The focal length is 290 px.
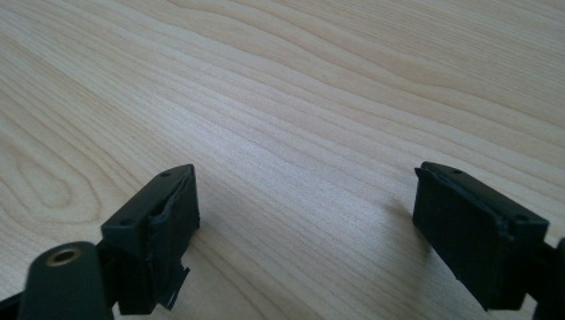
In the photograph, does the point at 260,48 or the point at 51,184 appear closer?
the point at 51,184

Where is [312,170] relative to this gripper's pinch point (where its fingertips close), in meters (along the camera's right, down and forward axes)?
(0.004, -0.002, 0.005)

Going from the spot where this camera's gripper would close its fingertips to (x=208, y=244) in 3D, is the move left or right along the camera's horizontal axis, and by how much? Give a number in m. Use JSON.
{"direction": "left", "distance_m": 0.035}

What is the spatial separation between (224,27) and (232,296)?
0.13m

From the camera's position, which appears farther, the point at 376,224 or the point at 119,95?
the point at 119,95

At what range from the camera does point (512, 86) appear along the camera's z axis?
5.46 inches

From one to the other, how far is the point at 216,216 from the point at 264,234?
0.02 metres

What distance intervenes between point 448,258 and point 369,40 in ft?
0.39

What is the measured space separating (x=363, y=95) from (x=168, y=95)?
0.299 ft

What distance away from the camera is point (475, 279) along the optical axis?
2.68 inches

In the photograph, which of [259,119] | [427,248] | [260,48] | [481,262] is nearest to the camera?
[481,262]

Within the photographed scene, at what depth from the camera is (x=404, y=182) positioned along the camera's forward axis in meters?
0.12

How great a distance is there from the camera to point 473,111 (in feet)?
0.43

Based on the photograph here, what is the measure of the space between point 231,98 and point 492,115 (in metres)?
0.12

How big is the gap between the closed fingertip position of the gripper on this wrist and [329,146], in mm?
20

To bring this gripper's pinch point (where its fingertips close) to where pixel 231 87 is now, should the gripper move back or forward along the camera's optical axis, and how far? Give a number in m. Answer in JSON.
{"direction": "forward", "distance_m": 0.025}

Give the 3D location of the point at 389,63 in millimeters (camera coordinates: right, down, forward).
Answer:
(54, -49, 145)

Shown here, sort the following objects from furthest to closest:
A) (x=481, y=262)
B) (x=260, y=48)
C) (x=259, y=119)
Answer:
1. (x=260, y=48)
2. (x=259, y=119)
3. (x=481, y=262)

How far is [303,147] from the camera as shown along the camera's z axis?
123 millimetres

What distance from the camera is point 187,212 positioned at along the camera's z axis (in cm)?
8.3

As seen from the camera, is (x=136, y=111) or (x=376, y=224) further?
(x=136, y=111)

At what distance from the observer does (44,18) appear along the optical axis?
159 millimetres

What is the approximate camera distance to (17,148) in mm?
119

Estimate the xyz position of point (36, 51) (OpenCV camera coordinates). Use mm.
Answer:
(-125, -55, 147)

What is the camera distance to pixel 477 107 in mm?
133

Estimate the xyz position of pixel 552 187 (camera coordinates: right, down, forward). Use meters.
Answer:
(0.108, 0.011, 0.115)
